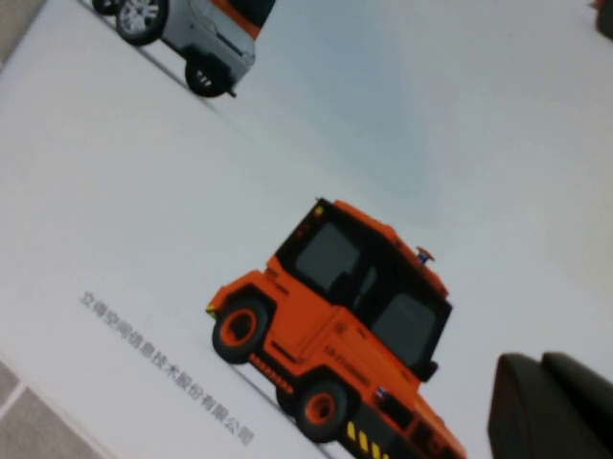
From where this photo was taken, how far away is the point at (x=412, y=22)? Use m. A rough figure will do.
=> approx. 0.18 metres
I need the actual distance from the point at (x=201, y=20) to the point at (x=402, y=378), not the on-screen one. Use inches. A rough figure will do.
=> approx. 5 inches
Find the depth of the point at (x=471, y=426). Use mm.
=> approx. 174 millimetres
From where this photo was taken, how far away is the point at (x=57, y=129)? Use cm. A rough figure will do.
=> approx. 20 centimetres
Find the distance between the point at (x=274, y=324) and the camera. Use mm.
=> approx. 184 millimetres
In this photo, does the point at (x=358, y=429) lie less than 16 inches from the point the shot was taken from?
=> yes
